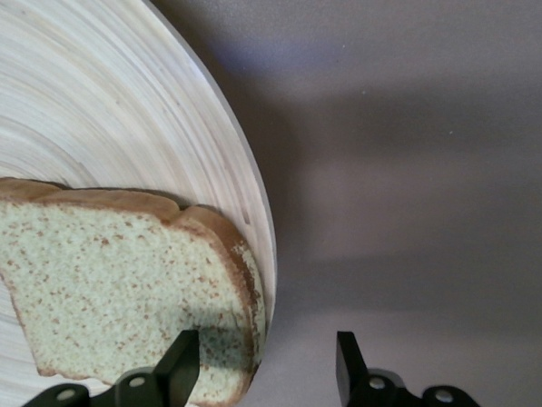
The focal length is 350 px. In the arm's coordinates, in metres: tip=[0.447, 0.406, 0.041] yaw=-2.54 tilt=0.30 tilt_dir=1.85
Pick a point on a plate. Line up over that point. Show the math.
Plate: pixel (92, 109)
Spot straight below the gripper: (269, 347)
Offset right in the picture: about -0.078 m
Offset up in the picture: about 0.104 m
Picture right, in the arm's axes = (cos(yaw), sin(yaw)) = (cos(-2.54), sin(-2.54)) = (-0.824, -0.566)
Picture up, in the arm's axes = (-sin(yaw), cos(yaw)) = (0.566, -0.824)
Move = offset right * picture right + offset up * picture up = -0.078 * (-0.824, -0.566) + 0.104 * (0.566, -0.824) = (0.123, -0.042) m
New position = tip + move = (0.447, 0.406) + (0.123, -0.042) = (0.570, 0.364) m
Distance to move = sqrt(0.123^2 + (-0.042)^2) = 0.130 m
Lined up already (within 0.02 m)? 0.130 >= 0.02, so no
